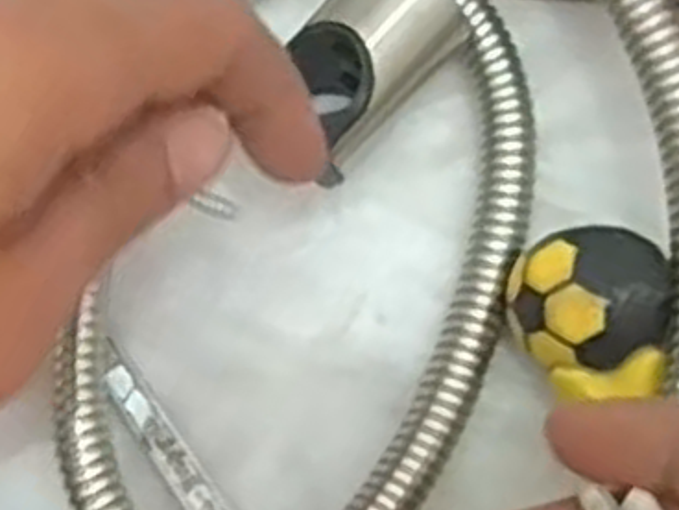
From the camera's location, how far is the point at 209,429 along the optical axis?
0.297 m

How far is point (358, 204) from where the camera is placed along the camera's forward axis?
31.5 cm

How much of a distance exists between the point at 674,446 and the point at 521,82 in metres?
0.111

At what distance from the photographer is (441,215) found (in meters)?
0.315

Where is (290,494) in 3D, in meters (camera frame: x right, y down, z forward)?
(-0.012, 0.055, 0.295)

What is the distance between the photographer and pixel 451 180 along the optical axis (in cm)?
31.7

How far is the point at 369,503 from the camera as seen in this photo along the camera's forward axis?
0.281 meters

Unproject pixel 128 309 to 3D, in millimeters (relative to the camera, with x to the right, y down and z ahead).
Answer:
(-50, 13, 298)

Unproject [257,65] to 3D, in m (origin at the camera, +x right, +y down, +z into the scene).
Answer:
(-0.015, -0.035, 0.233)

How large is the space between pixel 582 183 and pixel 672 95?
0.040 metres

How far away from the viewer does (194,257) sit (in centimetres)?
30.5

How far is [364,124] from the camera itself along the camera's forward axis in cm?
29.6

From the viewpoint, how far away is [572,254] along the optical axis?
28.3 centimetres

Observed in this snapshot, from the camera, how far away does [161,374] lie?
0.976 ft
